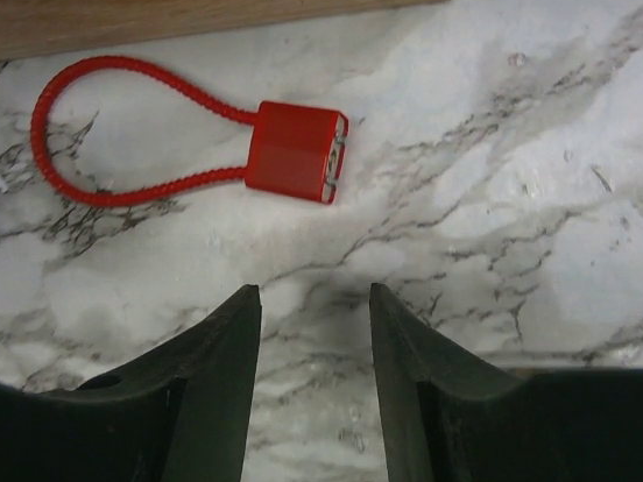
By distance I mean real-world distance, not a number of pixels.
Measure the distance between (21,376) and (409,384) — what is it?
0.679 ft

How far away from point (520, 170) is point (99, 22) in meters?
0.174

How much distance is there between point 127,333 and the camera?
0.198 meters

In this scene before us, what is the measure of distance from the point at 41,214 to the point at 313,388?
143 millimetres

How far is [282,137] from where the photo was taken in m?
0.161

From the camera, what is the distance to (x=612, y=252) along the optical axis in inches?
6.25

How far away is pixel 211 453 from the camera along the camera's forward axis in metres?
0.085

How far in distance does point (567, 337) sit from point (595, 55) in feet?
0.333

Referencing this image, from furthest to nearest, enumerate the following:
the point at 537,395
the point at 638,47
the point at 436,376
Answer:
the point at 638,47 → the point at 436,376 → the point at 537,395

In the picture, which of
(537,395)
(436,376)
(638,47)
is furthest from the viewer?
(638,47)

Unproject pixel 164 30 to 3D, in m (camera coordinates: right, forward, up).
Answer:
(-0.063, 0.182, 0.084)

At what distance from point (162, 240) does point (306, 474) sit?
113 mm

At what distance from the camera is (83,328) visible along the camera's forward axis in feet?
0.665

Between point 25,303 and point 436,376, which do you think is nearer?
point 436,376

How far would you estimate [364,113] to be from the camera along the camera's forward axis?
0.577ft

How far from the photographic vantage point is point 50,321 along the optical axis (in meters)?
0.206

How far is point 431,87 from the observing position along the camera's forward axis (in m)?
0.170

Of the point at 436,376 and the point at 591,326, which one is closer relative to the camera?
the point at 436,376

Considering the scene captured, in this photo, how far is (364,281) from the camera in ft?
0.581

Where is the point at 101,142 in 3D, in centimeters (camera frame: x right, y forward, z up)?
(-9.5, 19.9, 4.3)

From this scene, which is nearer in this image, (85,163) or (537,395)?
(537,395)

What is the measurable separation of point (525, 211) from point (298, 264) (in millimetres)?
88

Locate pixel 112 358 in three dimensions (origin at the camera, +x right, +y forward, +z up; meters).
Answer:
(-0.091, 0.200, -0.051)
